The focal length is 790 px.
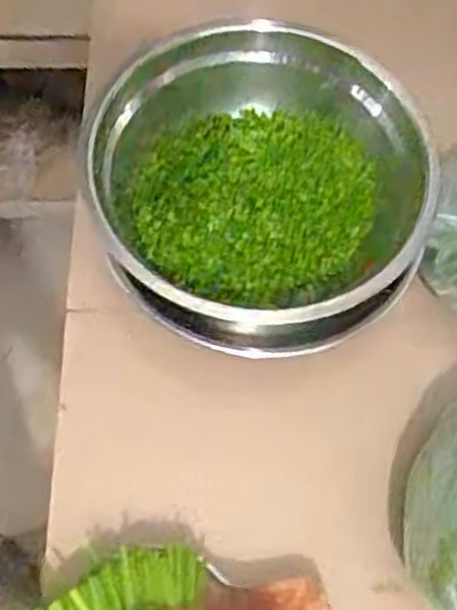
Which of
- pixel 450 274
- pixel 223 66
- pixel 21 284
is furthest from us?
pixel 21 284

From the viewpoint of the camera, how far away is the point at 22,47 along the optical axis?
33.63 inches

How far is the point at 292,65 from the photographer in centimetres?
54.8

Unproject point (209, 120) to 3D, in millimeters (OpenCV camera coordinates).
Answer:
(-14, -140, 590)

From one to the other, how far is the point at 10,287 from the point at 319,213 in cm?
91.1

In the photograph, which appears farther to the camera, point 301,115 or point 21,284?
point 21,284

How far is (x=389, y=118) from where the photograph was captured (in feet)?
1.745

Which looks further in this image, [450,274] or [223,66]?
[223,66]

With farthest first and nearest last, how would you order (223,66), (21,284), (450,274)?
(21,284) > (223,66) > (450,274)

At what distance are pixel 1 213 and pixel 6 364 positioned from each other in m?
0.310

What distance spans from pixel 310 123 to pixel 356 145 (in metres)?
0.036

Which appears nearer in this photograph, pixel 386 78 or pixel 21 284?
pixel 386 78

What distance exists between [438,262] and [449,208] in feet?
0.121

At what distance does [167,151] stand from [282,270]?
0.402ft

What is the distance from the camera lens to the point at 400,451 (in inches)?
19.66

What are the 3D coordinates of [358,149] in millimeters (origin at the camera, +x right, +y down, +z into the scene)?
(90, -108, 544)

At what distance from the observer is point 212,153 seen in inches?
22.00

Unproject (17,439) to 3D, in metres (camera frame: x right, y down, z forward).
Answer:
(-0.354, 0.224, 1.335)

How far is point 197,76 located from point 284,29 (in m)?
0.072

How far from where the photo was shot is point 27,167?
1109mm

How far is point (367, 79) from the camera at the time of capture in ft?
1.752

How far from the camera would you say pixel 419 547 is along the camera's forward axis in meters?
0.436

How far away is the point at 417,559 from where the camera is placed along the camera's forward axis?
0.437 m
